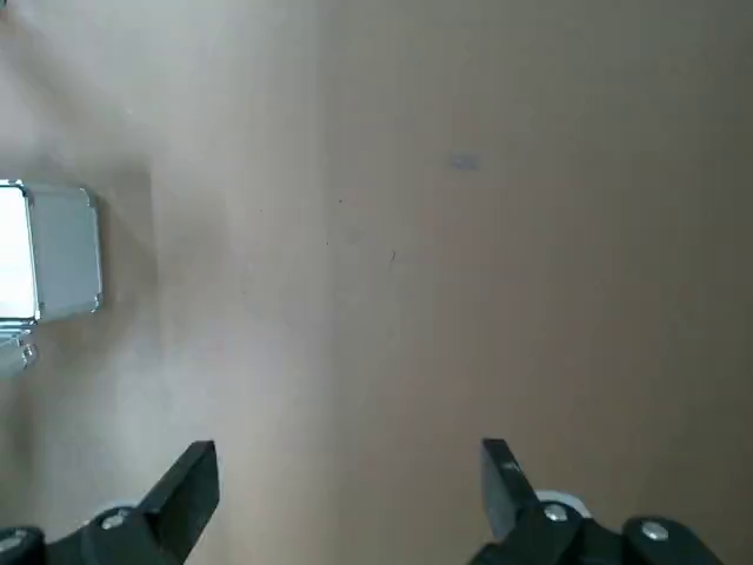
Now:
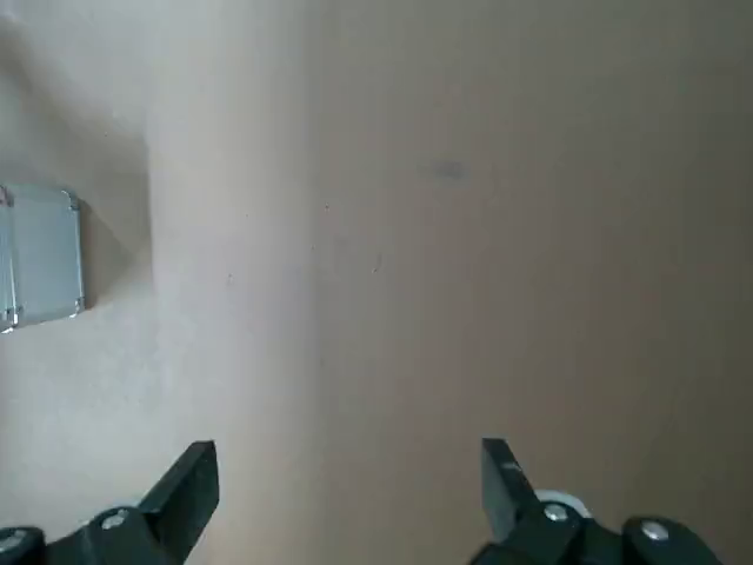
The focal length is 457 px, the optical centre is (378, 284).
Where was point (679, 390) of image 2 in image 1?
[695, 391]
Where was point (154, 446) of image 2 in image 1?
[169, 440]
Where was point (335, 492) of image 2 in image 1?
[347, 488]
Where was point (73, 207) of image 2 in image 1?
[91, 204]
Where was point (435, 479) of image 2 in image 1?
[447, 477]
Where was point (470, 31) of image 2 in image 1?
[484, 27]
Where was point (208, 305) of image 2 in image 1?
[222, 301]
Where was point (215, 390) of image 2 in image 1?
[229, 385]
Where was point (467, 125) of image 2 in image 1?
[481, 122]
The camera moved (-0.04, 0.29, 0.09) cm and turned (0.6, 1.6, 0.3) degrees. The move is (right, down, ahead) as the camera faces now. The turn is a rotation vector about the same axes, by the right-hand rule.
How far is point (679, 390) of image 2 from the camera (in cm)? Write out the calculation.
Same point in image 1: (695, 391)
Lens distortion: small
Corrected for the turn = (695, 391) rotated by (-0.6, -1.6, -0.3) degrees = (678, 392)
Shift in y = 392 - 390 = 2 px, too small to triangulate
Depth ~ 59.6 cm
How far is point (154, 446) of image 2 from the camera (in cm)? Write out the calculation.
Same point in image 1: (169, 440)
Lens distortion: small
Corrected for the turn = (169, 440) rotated by (-0.6, -1.6, -0.3) degrees = (153, 449)
Shift in y = 449 - 446 = 3 px, too small to triangulate
Depth ~ 62.6 cm
